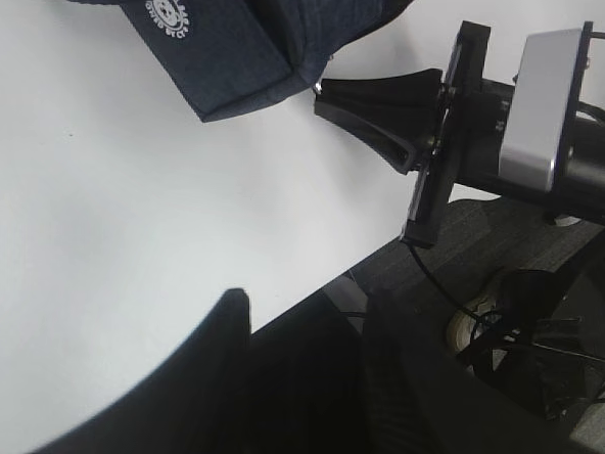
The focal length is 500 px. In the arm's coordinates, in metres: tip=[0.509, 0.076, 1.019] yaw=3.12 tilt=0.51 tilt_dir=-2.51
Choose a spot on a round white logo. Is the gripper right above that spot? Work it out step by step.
Round white logo: at (169, 13)
Spot straight below the gripper: (160, 214)
Offset right in the image ≈ -0.004 m
Offset up in the image ≈ 0.118 m
Image right, in the arm's axes = (cos(yaw), sin(yaw)) = (cos(3.12), sin(3.12)) = (-1.000, 0.022)
Image up, in the arm's axes = (-sin(yaw), cos(yaw)) = (-0.022, -1.000)
Move = offset right · image right + offset up · image up = -0.004 · (-1.000, 0.022) + 0.118 · (-0.022, -1.000) = (0.001, -0.118) m
Target = tip + move = (0.509, 0.076) + (0.001, -0.118) = (0.510, -0.042) m
Distance to move = √(0.001² + (-0.118)²) = 0.118 m
Lined up (within 0.02 m)? 0.118 ≥ 0.02, so no
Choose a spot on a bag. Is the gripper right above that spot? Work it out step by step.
Bag: at (243, 35)
Spot straight below the gripper: (160, 214)
Offset right in the image ≈ 0.024 m
Offset up in the image ≈ 0.100 m
Image right, in the arm's axes = (cos(yaw), sin(yaw)) = (cos(3.12), sin(3.12)) = (-1.000, 0.022)
Image up, in the arm's axes = (-sin(yaw), cos(yaw)) = (-0.022, -1.000)
Move = offset right · image right + offset up · image up = 0.024 · (-1.000, 0.022) + 0.100 · (-0.022, -1.000) = (-0.026, -0.099) m
Target = tip + move = (0.509, 0.076) + (-0.026, -0.099) = (0.483, -0.023) m
Distance to move = √((-0.026)² + (-0.099)²) = 0.102 m
Lined up (within 0.02 m)? 0.102 ≥ 0.02, so no
